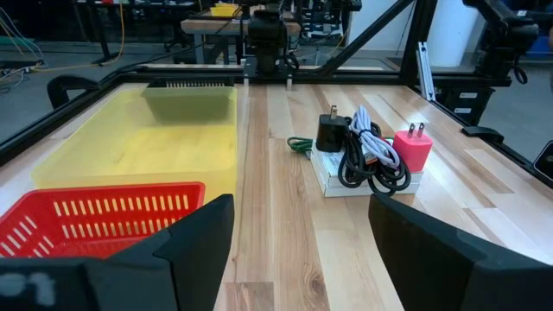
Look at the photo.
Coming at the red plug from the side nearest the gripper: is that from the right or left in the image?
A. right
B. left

B. left

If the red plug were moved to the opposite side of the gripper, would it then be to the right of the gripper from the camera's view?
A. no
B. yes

A. no

